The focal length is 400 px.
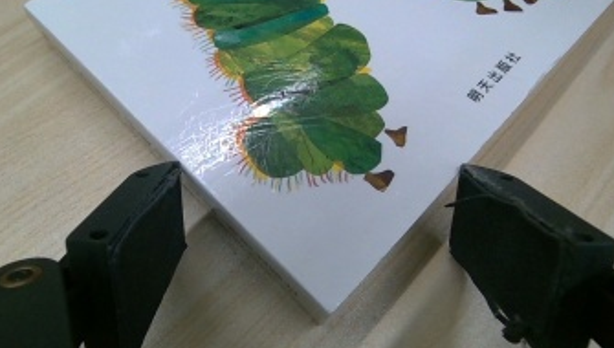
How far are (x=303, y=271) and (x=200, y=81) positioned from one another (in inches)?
2.12

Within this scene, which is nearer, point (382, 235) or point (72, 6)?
point (382, 235)

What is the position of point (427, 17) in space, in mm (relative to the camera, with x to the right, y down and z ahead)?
(37, -48, 124)

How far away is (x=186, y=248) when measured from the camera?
10.4 cm

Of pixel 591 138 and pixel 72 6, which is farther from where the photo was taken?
pixel 591 138

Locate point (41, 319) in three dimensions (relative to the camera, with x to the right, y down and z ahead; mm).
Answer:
(-35, 19, 50)

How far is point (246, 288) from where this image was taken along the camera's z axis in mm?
101

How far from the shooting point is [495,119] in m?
0.11

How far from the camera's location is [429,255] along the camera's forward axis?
10.9 cm

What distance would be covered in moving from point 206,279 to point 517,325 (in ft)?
0.23

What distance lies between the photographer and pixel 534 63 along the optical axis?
120mm

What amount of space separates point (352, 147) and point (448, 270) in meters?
0.04

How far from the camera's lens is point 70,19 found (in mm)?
107

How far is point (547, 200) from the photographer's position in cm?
7.8

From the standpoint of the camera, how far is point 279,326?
3.83 inches

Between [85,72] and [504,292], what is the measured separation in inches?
4.43

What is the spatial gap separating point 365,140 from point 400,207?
0.02 m

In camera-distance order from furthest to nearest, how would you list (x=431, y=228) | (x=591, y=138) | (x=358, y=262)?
(x=591, y=138), (x=431, y=228), (x=358, y=262)

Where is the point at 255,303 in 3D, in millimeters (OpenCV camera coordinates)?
(-13, 32, 99)

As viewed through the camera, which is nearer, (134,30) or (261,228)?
(261,228)

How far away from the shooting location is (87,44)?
10.3 cm

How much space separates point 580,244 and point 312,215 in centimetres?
4.7

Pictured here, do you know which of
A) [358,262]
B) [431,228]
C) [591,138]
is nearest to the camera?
[358,262]
